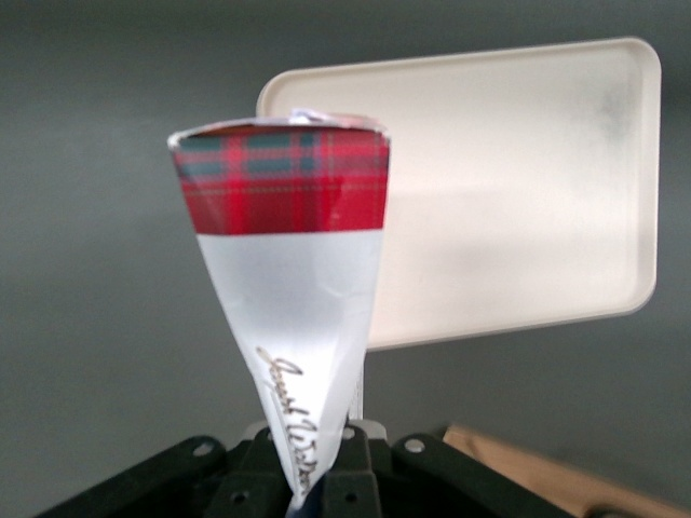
- What's the camera's distance to the surface at (396, 264)?
A: 90.5cm
B: 41.6cm
- B
- Tell me if the surface at (427, 191) is beyond 90cm from the camera.
A: Yes
B: No
- B
- Find the distance between the surface at (379, 338) and the camera.
A: 4.1cm
B: 9.0cm
C: 19.6cm
D: 42.9cm
- D
- Please estimate how far the surface at (505, 232) lies from the surface at (427, 191).
A: 9.1cm
B: 4.2cm
C: 1.9cm
D: 20.0cm
- A
- distance the surface at (447, 372) and the surface at (379, 338)
A: 8.4cm
B: 16.5cm
C: 63.4cm
D: 32.3cm
- A
- how far away is the surface at (396, 264) from the surface at (157, 109)
A: 26.3cm
B: 15.3cm
- A
